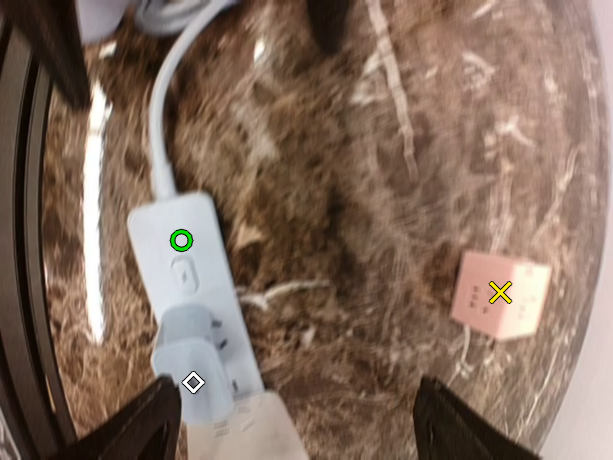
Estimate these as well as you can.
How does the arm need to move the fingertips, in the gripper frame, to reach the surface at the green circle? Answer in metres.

Left: 0.057 m / up: 0.018 m / forward: 0.073 m

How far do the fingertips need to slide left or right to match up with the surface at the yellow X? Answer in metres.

Right: 0.147 m

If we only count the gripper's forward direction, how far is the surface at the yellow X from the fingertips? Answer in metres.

About 0.105 m

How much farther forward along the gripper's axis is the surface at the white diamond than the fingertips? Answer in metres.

About 0.020 m

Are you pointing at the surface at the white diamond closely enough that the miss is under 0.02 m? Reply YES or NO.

NO

